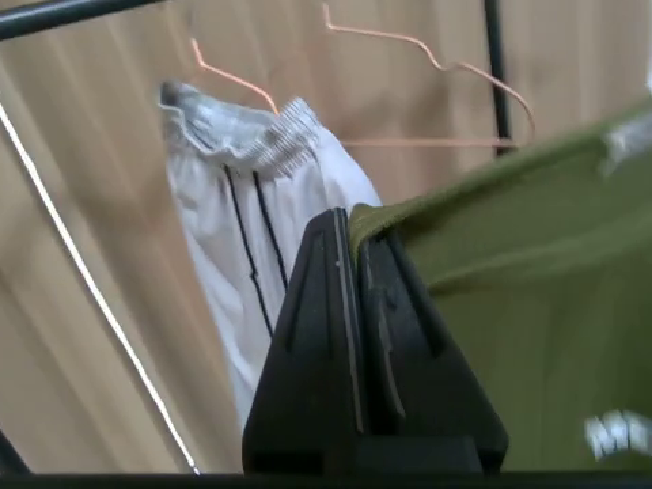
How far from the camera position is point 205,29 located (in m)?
0.61

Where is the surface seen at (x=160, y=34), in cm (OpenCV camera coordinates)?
(-22.3, -28.3, 58.9)

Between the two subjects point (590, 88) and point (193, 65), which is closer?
point (193, 65)

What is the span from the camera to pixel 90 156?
59.9cm

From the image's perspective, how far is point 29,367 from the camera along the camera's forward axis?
641 mm

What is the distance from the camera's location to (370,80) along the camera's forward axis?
75.3cm

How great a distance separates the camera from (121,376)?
699 millimetres

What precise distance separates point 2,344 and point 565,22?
1149 millimetres

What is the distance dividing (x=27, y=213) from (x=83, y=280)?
0.387 feet

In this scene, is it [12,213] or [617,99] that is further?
[617,99]

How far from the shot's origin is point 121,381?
2.298 ft

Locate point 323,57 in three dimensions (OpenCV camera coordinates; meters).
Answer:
(-0.004, -0.297, 0.705)

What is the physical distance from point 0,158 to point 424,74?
0.66 meters

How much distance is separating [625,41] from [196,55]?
92.9 centimetres

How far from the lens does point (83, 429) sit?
0.71 m

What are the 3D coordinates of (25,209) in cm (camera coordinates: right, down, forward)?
(-39.8, -4.6, 57.1)

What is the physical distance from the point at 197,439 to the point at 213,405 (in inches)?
2.87

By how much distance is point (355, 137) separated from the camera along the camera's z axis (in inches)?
30.50

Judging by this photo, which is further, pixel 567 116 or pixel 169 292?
pixel 567 116

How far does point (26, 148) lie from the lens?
0.56m

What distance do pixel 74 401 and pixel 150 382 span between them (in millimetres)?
115
